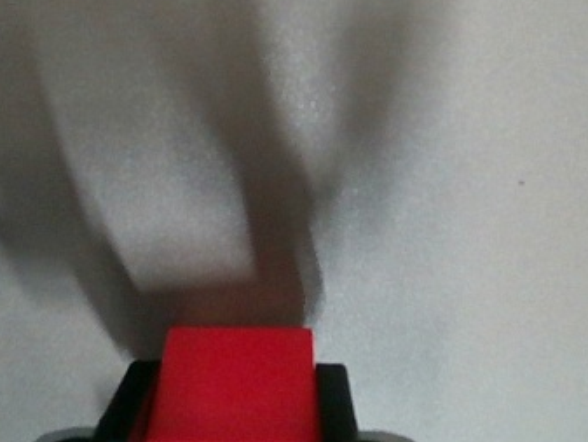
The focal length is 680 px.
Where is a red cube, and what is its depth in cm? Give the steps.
Position in the image: (232, 439)
Edges: (147, 438), (320, 438)
Apparent size = 320 − 147 = 173 px
Physical size ≈ 3.3 cm
Depth = focal length × physical size / apparent size = 680 × 3.3 / 173 = 13.0 cm
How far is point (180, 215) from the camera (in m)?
0.139
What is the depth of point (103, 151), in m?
0.129
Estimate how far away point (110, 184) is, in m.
0.133
